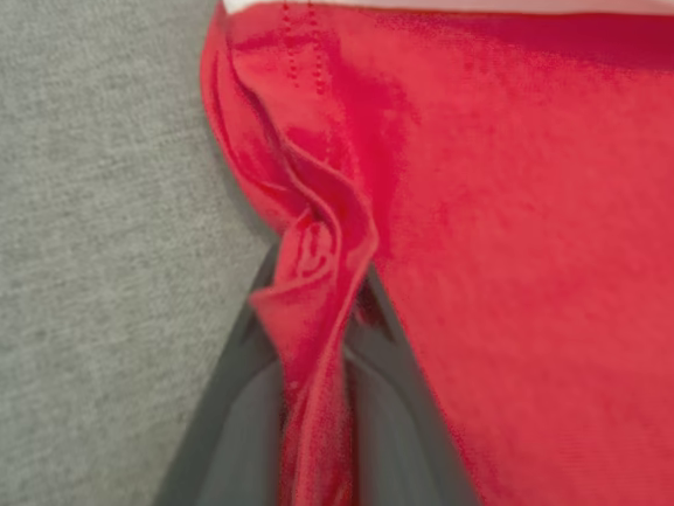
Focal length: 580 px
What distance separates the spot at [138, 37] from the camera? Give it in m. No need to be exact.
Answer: Roughly 0.12 metres.
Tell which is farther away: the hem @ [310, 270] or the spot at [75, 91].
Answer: The spot at [75, 91].
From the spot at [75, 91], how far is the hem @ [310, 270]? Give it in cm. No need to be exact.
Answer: Roughly 7 centimetres.
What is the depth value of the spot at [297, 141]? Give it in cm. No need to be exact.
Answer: Roughly 11 centimetres.
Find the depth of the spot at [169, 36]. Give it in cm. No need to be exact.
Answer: Roughly 12 centimetres.
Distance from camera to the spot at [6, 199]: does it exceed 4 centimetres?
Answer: Yes.
